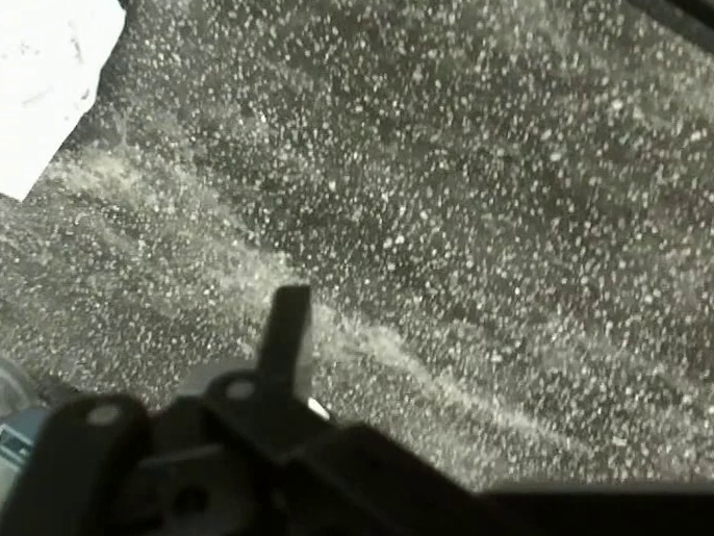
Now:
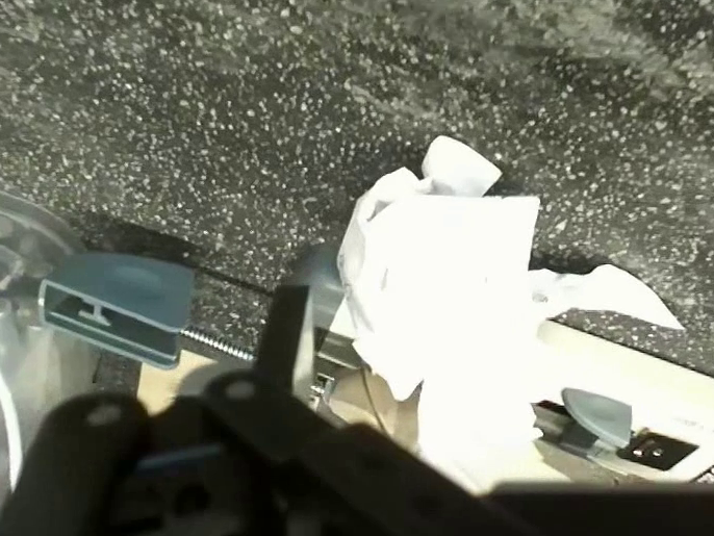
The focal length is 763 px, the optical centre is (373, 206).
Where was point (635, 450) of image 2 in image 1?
out of view
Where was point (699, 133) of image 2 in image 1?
[451, 426]
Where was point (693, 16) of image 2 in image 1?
[444, 360]
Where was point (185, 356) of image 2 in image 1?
hidden
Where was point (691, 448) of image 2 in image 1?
out of view
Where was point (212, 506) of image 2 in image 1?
on the gripper
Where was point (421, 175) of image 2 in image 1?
hidden
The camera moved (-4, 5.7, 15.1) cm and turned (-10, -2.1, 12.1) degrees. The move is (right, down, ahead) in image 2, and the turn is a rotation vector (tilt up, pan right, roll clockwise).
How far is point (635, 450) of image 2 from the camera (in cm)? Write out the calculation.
Match in image 1: out of view, so can't triangulate
Estimated depth ≈ 36.4 cm
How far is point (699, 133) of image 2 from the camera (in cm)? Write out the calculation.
Match in image 1: (451, 426)
Lens distortion: small
Without the rotation = (451, 426) rotated by (10, 2.1, -12.1) degrees = (506, 266)
Parallax in x = 506 - 699 = -193 px
Pixels from centre = 506 - 373 = 133 px
Depth = (focal length * move right - pixels from centre * move ahead) / parallax = (763 * (-4) - 133 * 15.1) / (-193) = (-3052 - 2008.3) / (-193) = -5060.3 / (-193) = 26.2 cm
